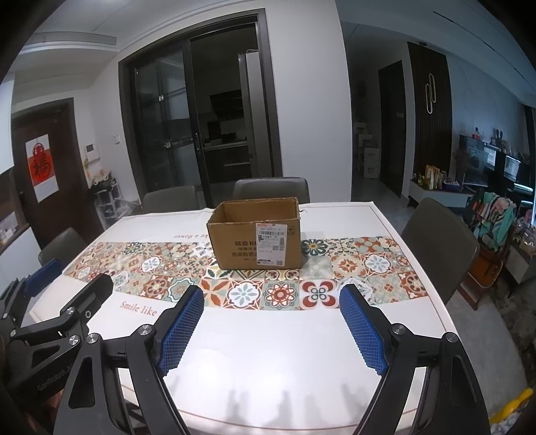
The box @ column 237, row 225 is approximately 22.9 cm in width.
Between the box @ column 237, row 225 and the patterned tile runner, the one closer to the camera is the box.
